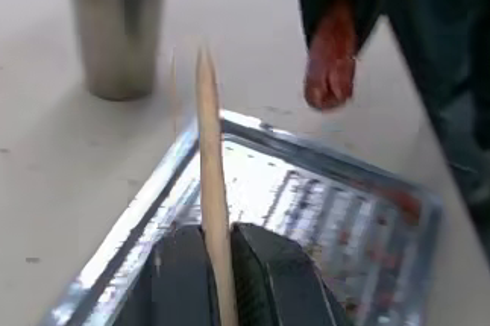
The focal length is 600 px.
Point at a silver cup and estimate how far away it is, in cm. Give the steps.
Location: (117, 15)
Edge pixels: (74, 22), (162, 7)
Span in pixels = sqrt((162 - 74)^2 + (22 - 7)^2) = 89 px
True span ≈ 4.9 cm
Distance = focal length * true span / span in pixels = 600 * 4.9 / 89 = 33.0 cm
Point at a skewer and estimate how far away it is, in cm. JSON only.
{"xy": [213, 175], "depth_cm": 11.4}
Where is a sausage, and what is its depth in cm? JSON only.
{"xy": [331, 53], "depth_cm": 23.8}
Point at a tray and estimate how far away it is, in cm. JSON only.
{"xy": [381, 282], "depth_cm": 24.8}
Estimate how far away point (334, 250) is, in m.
0.26
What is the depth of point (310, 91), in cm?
25.0
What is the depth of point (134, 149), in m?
0.32
